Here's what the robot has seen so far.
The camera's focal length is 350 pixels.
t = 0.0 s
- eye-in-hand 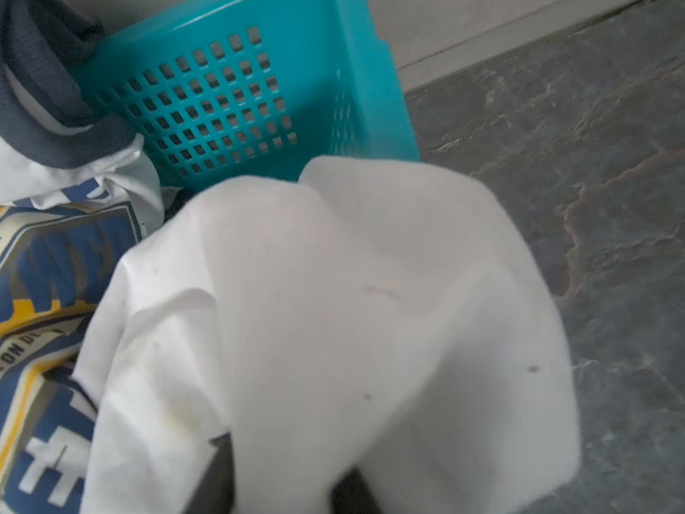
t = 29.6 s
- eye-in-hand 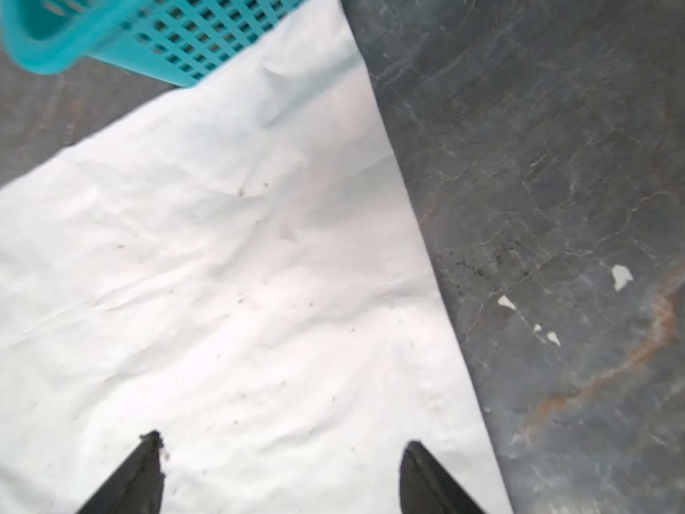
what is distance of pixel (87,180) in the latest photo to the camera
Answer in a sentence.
The estimated depth of pixel (87,180) in the latest photo from the camera is 25.2 cm.
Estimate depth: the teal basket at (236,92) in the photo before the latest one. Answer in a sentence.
From where the picture was taken, the teal basket at (236,92) in the photo before the latest one is about 20.3 cm away.
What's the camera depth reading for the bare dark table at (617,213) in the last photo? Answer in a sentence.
The estimated depth of the bare dark table at (617,213) in the last photo from the camera is 18.7 cm.
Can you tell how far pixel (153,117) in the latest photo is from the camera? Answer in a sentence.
The picture puts pixel (153,117) in the latest photo at a depth of 24.2 cm.
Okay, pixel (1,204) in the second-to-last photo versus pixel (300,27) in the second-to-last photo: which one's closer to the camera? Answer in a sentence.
Weighing pixel (1,204) in the second-to-last photo against pixel (300,27) in the second-to-last photo for camera distance, the nearer is pixel (1,204) in the second-to-last photo.
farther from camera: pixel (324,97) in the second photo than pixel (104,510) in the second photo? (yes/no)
Yes
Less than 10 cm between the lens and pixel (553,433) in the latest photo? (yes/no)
No
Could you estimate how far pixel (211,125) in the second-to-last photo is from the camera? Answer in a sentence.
The distance from the camera to pixel (211,125) in the second-to-last photo comes out to 21.2 cm.
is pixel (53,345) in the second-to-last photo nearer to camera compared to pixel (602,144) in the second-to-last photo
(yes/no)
Yes
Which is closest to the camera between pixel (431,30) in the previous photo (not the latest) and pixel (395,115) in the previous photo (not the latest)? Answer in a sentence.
Comparing pixel (431,30) in the previous photo (not the latest) with pixel (395,115) in the previous photo (not the latest), the nearer to the camera is pixel (395,115) in the previous photo (not the latest).
